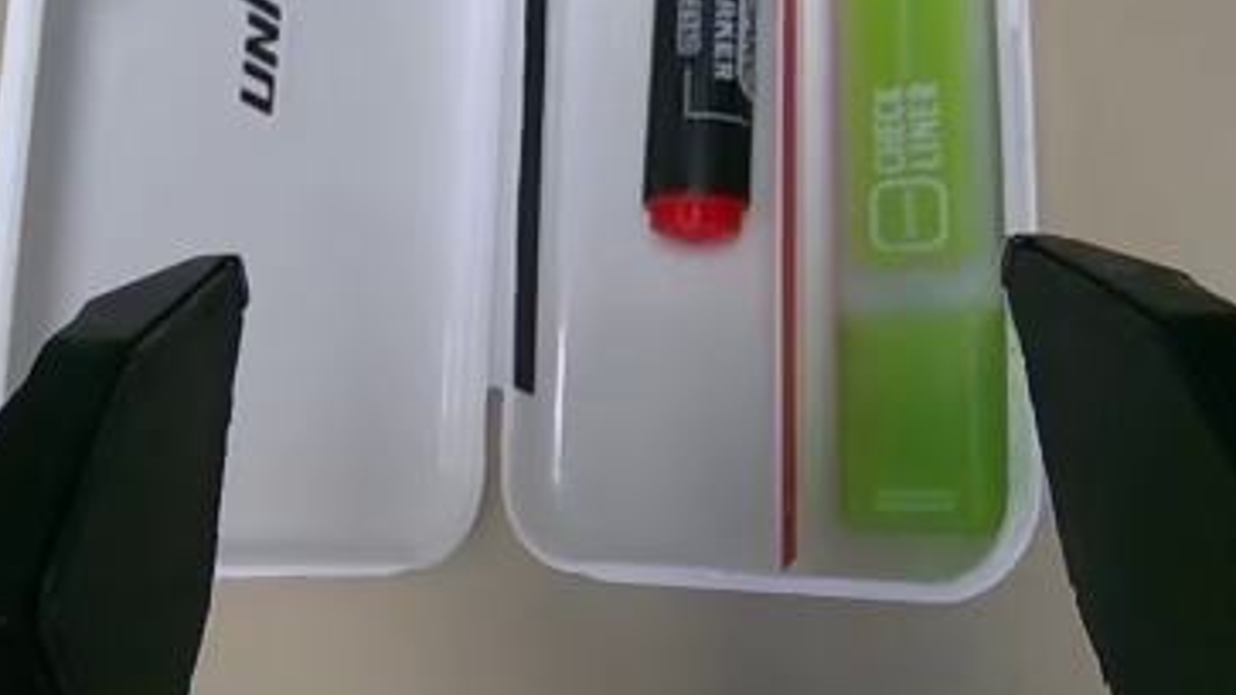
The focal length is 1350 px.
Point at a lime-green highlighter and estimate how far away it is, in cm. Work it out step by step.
Position in the image: (921, 338)
Edges: (840, 194), (997, 193)
Size in pixels = sqrt((997 - 840)^2 + (194 - 193)^2) = 157 px
Actual size ≈ 2.4 cm
Distance from the camera = focal length * actual size / size in pixels = 1350 * 2.4 / 157 = 20.6 cm
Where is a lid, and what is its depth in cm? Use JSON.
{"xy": [263, 66], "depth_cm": 21.9}
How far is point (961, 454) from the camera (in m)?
0.20
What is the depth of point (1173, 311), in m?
0.09
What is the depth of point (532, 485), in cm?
23.1
